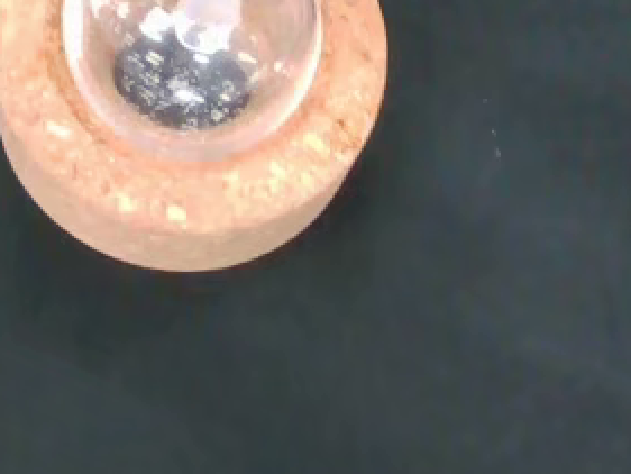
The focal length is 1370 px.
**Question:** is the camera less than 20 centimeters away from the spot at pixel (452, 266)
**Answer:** No

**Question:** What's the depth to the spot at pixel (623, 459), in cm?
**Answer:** It's roughly 29.3 centimeters from the lens.

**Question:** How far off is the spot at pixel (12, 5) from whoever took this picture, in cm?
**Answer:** I'd estimate 26.7 centimeters.

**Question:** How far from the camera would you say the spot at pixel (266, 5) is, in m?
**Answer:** The camera is 0.253 meters from the spot at pixel (266, 5).

